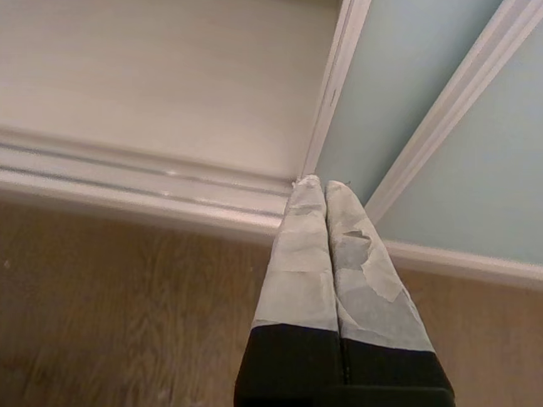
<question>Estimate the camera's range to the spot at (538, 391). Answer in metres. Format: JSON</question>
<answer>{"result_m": 0.710}</answer>
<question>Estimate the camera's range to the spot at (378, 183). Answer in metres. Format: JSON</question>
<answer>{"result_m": 0.578}</answer>
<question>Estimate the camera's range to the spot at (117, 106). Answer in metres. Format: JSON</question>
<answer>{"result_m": 0.718}</answer>
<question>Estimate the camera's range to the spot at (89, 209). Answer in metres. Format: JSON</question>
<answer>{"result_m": 0.710}</answer>
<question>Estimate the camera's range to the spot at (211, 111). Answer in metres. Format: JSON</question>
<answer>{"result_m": 0.729}</answer>
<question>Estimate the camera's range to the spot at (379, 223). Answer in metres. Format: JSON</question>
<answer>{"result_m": 0.658}</answer>
